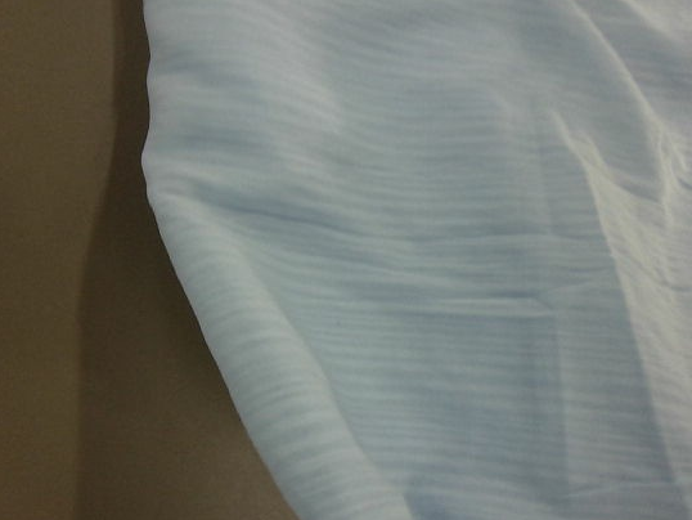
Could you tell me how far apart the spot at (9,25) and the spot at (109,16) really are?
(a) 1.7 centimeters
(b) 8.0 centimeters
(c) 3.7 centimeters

c

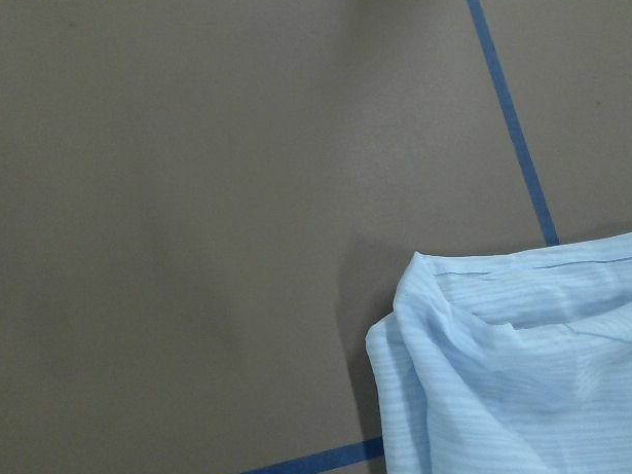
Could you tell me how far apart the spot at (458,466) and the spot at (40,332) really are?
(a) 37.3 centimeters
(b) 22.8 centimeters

b

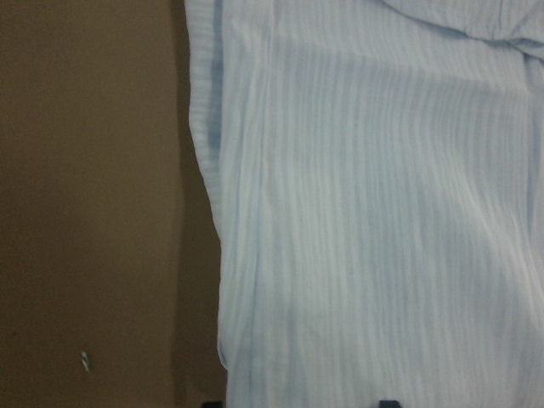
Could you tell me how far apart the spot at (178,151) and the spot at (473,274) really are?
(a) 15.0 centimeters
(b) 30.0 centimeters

a

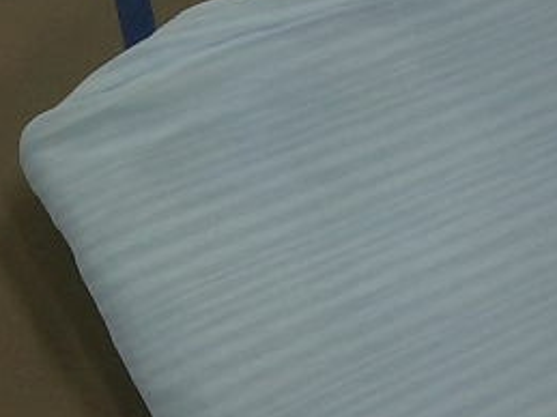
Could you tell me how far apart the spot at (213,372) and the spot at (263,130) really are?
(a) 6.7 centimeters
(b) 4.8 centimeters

a

